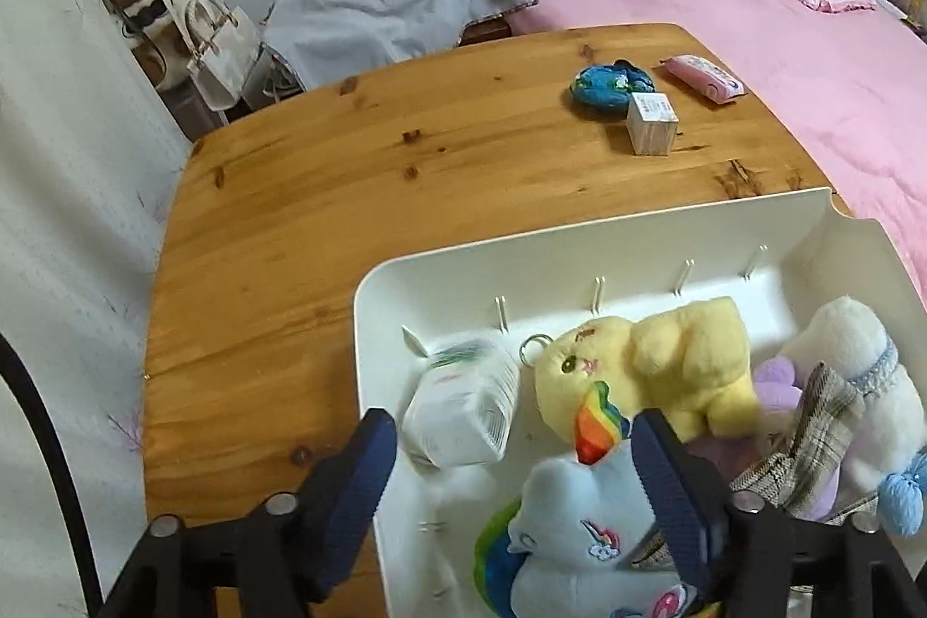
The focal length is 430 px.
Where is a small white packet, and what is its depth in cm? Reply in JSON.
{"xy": [466, 405], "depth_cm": 19.9}
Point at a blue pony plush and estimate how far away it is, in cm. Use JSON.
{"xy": [593, 546], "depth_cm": 13.8}
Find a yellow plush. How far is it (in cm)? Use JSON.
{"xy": [657, 370], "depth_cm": 17.4}
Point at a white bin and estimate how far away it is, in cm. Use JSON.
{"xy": [396, 313], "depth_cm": 21.5}
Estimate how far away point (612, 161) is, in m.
0.330
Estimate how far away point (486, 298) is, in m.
0.235
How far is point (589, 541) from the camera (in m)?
0.138
